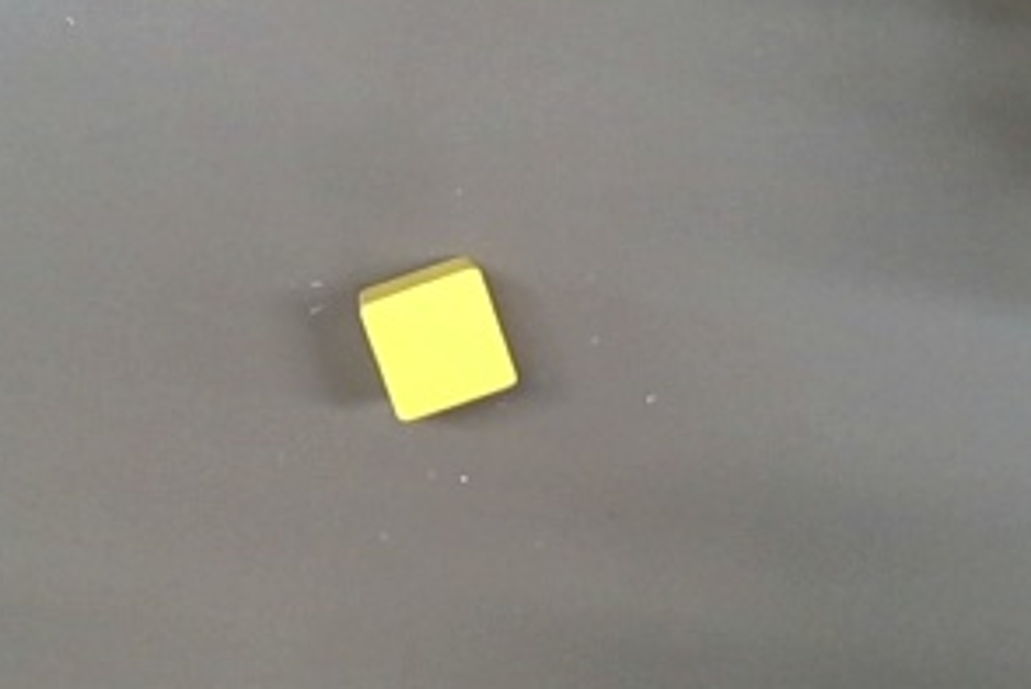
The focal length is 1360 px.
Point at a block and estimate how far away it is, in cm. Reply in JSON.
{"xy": [442, 341], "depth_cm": 52.7}
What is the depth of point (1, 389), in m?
0.58
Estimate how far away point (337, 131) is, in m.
0.57
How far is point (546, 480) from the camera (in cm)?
58.3
